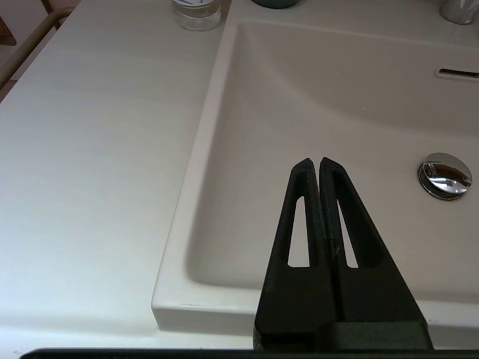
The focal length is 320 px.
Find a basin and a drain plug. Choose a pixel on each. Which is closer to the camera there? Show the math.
Basin: at (367, 119), depth ≈ 43.7 cm
Drain plug: at (446, 176), depth ≈ 39.7 cm
Comparison: 39.7 < 43.7
Closer: drain plug
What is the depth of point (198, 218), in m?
0.258
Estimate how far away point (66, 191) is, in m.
0.295
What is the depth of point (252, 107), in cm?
36.0
